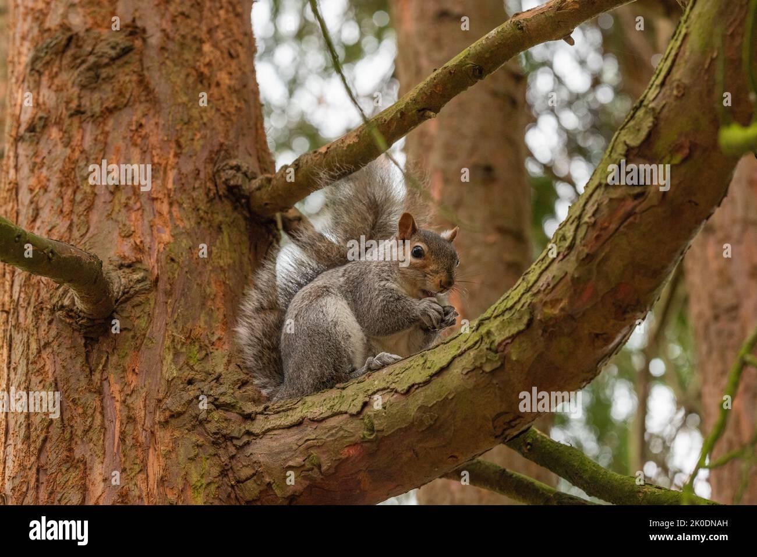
Q1. Depth to the grey squirrel, please. Use m. Tell me briefly.
A1. The camera is 1.126 metres from the grey squirrel.

Q2. Which is further off, point [703, 194] or point [62, 315]? Tell me briefly.
A2. I'd go with point [62, 315].

Q3. If I'm looking through this camera, how far away is point [494, 436]? Use m. Tell me briefly.
A3. I'd estimate 0.831 metres.

Q4. Need depth of point [133, 229] from the camera. Use m. Tell me briefly.
A4. Looks like 0.986 metres.

